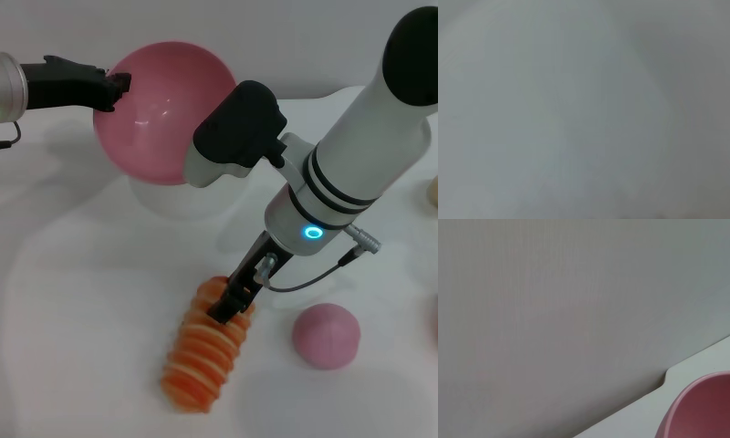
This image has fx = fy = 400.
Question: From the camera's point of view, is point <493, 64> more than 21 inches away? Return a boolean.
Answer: false

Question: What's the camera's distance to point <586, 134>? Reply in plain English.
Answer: In camera coordinates, point <586, 134> has a depth of 9.5 inches.

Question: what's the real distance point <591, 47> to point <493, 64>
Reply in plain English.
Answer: The vector from point <591, 47> to point <493, 64> has a length of 2.6 inches.

